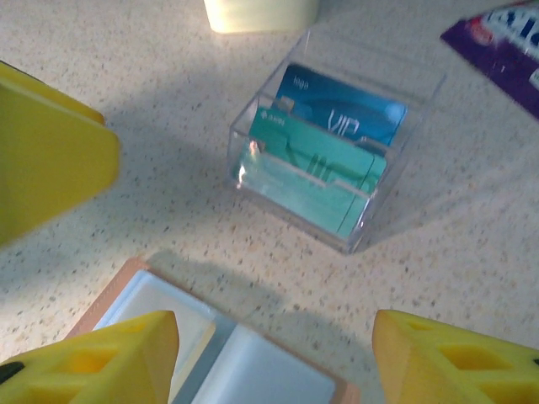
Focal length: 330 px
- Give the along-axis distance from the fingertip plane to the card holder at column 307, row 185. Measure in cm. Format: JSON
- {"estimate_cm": 12.8}
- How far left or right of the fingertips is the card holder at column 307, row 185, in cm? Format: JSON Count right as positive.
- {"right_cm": 2.2}
